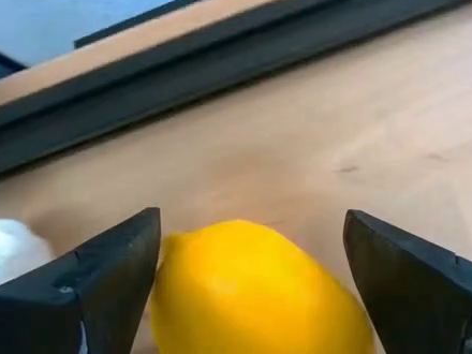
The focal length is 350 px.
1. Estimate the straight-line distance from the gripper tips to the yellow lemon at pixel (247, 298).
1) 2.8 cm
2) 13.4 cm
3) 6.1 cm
1
